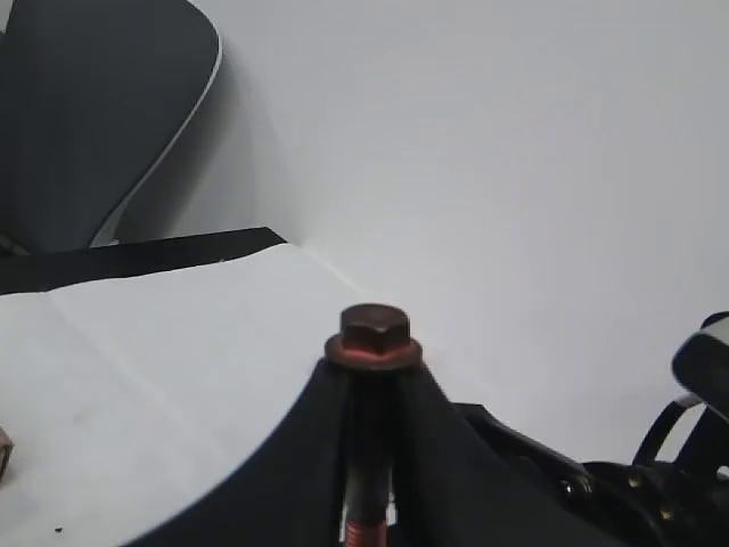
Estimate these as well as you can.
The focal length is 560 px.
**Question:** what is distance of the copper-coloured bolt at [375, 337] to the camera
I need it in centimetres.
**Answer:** 10.4 cm

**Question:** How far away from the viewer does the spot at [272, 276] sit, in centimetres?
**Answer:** 74.2 cm

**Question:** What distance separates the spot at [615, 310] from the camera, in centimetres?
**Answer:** 63.2 cm

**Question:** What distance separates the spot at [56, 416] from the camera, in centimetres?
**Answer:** 42.5 cm

